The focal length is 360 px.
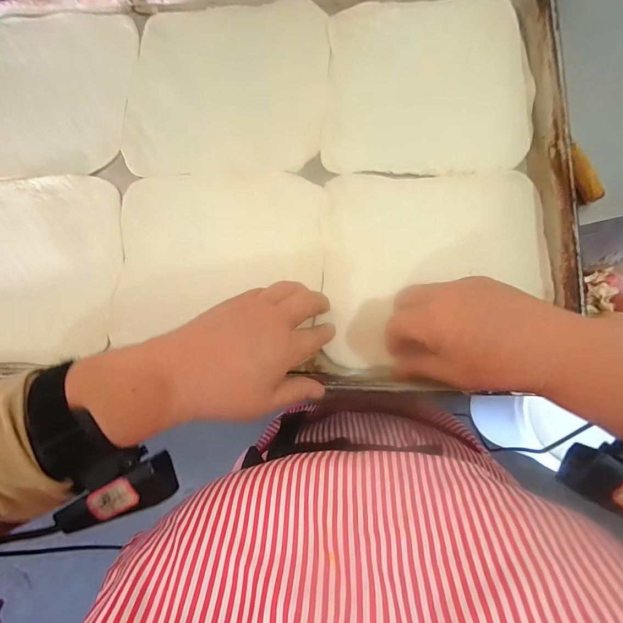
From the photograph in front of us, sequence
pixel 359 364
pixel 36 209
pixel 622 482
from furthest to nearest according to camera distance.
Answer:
pixel 36 209, pixel 359 364, pixel 622 482

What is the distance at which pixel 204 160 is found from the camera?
0.358 m

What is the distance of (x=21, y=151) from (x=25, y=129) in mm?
26

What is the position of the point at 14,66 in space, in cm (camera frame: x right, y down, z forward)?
(-32.4, -26.5, 39.5)

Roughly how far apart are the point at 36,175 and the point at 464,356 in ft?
1.391

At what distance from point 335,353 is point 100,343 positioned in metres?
0.214

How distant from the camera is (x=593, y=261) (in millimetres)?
1024

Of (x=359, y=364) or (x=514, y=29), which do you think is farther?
(x=514, y=29)

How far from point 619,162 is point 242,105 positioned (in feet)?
1.967

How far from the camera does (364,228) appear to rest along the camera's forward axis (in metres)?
0.338

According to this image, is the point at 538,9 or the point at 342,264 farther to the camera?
the point at 538,9

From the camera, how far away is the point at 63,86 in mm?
386

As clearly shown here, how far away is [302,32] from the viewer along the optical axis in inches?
15.05

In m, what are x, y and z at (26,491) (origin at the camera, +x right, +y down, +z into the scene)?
(-0.156, 0.099, 0.183)

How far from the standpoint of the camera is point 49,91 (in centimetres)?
38.4

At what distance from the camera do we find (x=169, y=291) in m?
0.334

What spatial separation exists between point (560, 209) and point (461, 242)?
0.265 feet

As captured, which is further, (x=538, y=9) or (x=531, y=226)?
(x=538, y=9)

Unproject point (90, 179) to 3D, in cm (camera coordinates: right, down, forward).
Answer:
(-21.9, -12.9, 35.6)

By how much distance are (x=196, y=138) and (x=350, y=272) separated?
203 millimetres

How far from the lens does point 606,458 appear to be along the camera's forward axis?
0.216 m

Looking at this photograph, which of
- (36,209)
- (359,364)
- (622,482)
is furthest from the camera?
(36,209)

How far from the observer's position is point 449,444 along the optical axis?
34.8cm
